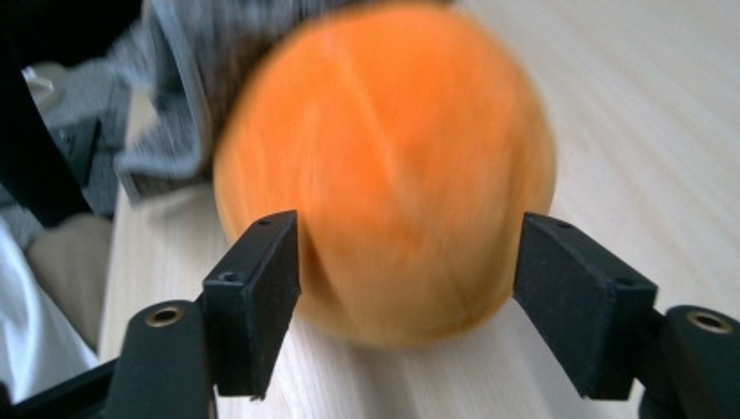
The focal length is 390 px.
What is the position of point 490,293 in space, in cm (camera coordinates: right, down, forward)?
(3.4, 2.4, 11.2)

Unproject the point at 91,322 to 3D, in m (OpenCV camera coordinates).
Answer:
(-0.190, 0.077, 0.265)

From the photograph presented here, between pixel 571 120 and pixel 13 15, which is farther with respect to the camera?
pixel 13 15

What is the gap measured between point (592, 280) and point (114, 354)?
0.18 meters

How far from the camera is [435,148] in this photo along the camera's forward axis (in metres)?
0.10

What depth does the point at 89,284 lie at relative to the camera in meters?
0.27

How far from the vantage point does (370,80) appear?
10.1cm

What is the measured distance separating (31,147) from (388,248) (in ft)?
1.45

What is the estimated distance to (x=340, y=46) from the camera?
0.11 m

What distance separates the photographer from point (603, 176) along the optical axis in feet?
0.68

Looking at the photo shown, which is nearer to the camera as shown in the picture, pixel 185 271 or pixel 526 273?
pixel 526 273

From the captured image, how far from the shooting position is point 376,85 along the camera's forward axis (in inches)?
3.96

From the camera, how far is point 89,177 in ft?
3.82

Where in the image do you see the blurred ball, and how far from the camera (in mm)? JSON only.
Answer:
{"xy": [385, 174], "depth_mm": 96}

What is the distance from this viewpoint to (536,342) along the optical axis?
15.9 centimetres

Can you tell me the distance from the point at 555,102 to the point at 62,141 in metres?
1.48

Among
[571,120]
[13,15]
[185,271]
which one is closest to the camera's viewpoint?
[185,271]
